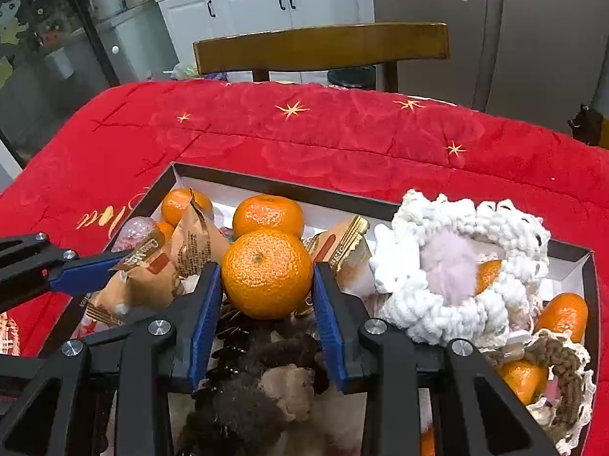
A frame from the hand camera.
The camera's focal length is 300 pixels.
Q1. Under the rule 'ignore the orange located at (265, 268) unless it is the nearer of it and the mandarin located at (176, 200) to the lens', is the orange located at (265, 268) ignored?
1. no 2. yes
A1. 1.

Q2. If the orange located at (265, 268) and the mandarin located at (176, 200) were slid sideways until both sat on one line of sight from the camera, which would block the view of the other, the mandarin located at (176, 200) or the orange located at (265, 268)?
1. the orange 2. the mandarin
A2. 1.

